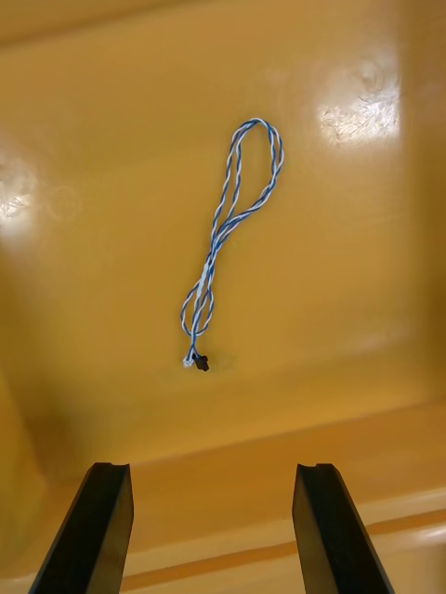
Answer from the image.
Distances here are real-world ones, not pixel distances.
From the point at [331, 142] to the point at [266, 326] it is 12 centimetres.
The yellow bin seen at [103, 186] lies at a distance from the point at [161, 512] of about 20 centimetres.
The vector from the point at [428, 541] to the point at [387, 313] has a length of 13 centimetres.
The camera is separated from the yellow bin seen at [103, 186] by 21 centimetres.
The point at [161, 512] is at a depth of 22 centimetres.
